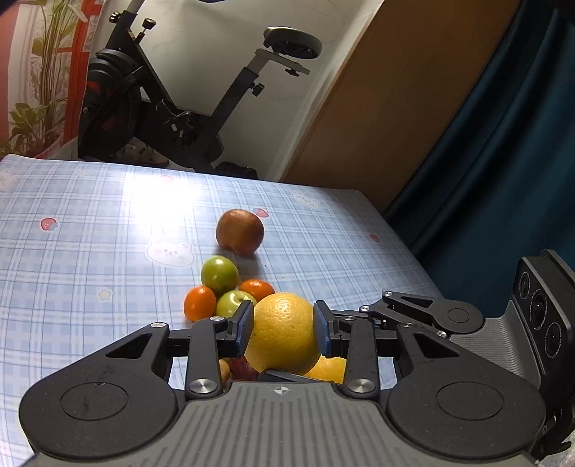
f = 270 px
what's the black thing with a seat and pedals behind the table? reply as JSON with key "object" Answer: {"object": "exercise bike"}
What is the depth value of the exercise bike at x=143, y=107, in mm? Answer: 899
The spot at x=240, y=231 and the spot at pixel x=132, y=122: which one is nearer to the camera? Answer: spot at x=240, y=231
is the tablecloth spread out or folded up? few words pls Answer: spread out over the table
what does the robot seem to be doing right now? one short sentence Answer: The gripper is picking up or placing a round yellow-orange fruit at a pile of fruit on the table.
